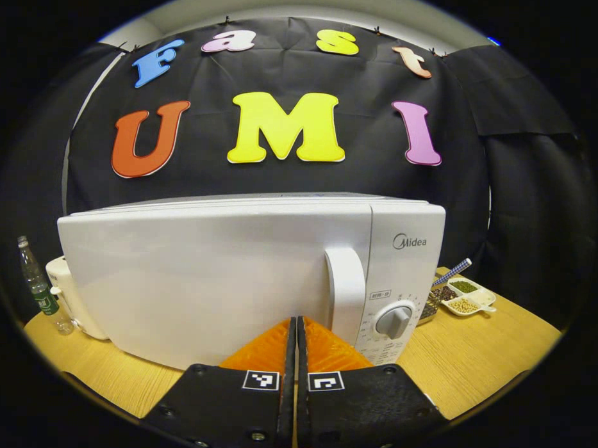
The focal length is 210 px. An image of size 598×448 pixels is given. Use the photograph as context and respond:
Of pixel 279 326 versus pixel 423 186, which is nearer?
pixel 279 326

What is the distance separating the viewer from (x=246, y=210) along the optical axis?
0.393 feet

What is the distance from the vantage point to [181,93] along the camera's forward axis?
46.2cm

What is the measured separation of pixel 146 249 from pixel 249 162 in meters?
0.476

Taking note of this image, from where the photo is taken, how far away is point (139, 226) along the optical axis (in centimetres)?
11.3

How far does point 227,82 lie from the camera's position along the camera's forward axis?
1.605 ft

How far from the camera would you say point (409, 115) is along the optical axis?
0.539 metres

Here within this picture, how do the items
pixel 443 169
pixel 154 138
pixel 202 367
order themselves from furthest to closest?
pixel 443 169, pixel 154 138, pixel 202 367

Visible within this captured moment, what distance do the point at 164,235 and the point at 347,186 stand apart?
20.45 inches

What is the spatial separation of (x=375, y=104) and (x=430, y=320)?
27.88 inches

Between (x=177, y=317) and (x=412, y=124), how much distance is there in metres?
0.794

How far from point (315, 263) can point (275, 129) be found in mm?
540

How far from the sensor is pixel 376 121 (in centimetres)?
54.5

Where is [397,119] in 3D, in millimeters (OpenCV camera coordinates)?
(328, -401, 543)

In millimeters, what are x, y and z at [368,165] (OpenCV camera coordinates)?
(203, -197, 556)

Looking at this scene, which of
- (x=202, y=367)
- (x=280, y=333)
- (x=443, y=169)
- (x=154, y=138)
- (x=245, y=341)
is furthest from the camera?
(x=443, y=169)

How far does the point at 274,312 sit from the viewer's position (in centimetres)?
13.3

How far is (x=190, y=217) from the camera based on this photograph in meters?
0.116

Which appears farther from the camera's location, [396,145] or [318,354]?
[396,145]

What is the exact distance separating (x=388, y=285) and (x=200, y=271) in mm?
135

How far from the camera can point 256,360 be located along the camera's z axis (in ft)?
0.264

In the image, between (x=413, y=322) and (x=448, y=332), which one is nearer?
(x=413, y=322)

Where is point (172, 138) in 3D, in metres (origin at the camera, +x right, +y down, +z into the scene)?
(-0.381, -0.297, 0.483)
